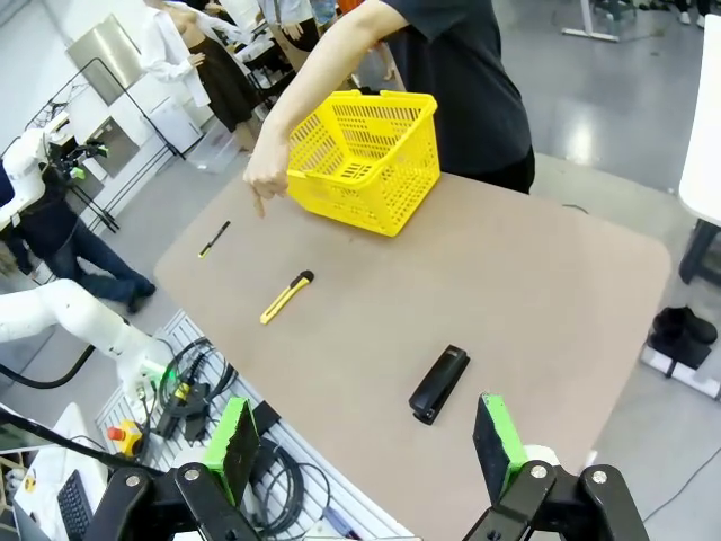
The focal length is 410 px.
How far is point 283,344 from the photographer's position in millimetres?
770

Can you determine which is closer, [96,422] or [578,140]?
[96,422]

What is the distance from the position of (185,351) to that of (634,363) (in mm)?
1060

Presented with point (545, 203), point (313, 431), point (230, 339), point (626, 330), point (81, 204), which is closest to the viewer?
point (626, 330)

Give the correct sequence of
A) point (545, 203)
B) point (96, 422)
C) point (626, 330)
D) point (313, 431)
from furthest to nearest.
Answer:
point (96, 422) > point (545, 203) > point (313, 431) > point (626, 330)

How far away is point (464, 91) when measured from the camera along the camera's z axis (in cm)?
82.5

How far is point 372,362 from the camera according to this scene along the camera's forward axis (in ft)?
2.19

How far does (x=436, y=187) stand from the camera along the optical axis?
32.92 inches

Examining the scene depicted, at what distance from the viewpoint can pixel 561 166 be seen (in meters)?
1.96

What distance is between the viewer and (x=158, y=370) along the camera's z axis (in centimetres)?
102.6

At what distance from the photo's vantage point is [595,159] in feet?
6.21

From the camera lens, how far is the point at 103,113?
356.1cm

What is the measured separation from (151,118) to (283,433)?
4.34 metres

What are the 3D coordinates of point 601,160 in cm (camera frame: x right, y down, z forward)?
(130.4, -66.3, 187.5)

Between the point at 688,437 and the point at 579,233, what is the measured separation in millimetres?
1047

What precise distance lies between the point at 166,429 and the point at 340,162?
81.7 cm

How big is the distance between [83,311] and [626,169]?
2372 mm

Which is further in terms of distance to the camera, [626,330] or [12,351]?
[12,351]

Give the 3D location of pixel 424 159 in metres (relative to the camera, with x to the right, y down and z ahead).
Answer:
(0.122, -0.236, 0.749)

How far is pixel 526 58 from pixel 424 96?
2663 mm

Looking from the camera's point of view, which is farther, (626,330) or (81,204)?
(81,204)

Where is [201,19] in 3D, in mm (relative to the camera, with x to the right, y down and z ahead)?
(-1027, -1699, 2104)

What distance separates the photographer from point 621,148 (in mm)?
1858
